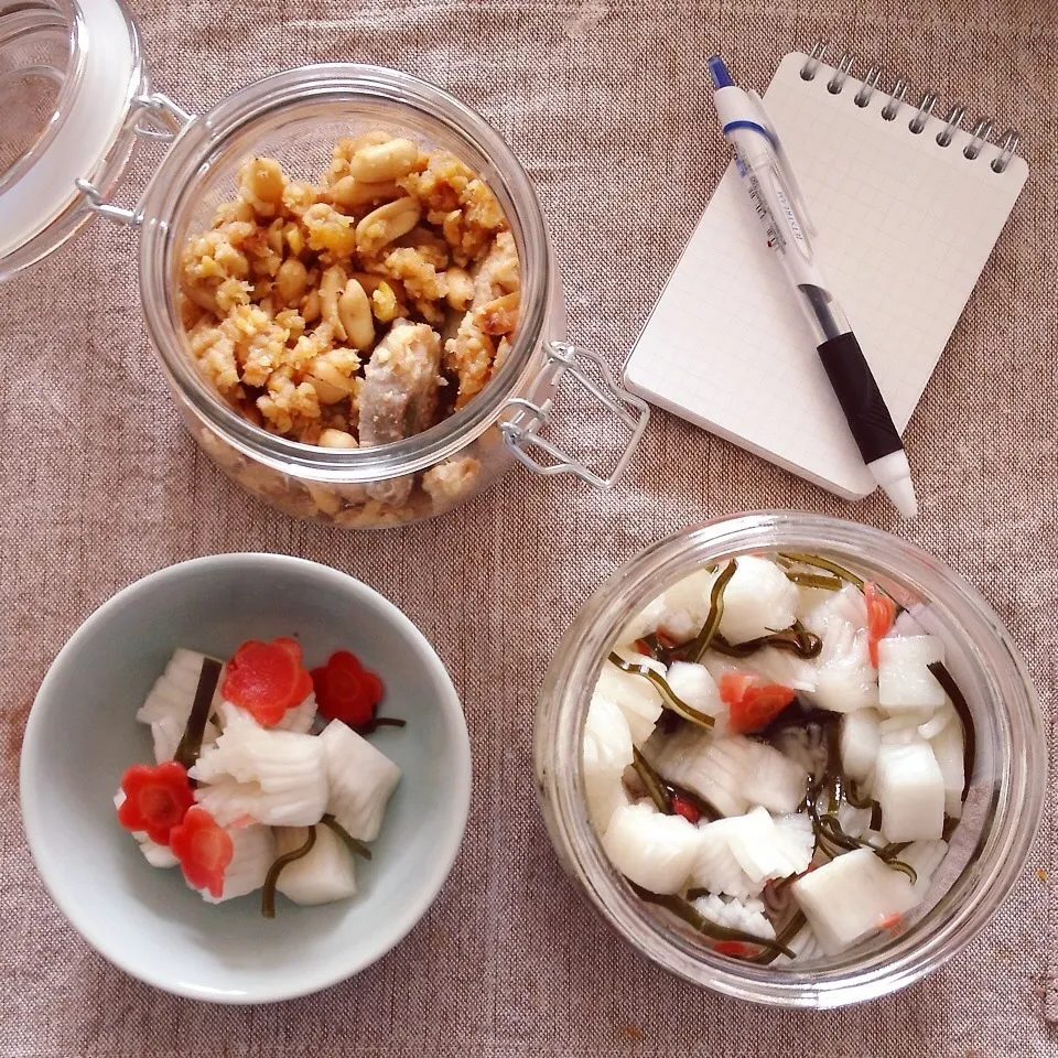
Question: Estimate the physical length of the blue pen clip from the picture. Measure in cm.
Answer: 4.4 cm

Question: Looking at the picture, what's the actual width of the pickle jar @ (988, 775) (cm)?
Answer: 11.6 cm

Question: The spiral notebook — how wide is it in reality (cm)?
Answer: 7.6 cm

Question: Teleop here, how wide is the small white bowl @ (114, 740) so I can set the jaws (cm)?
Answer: 11.4 cm

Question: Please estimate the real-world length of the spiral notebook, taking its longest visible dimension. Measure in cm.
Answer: 11.2 cm

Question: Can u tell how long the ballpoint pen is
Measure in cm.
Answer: 13.7 cm

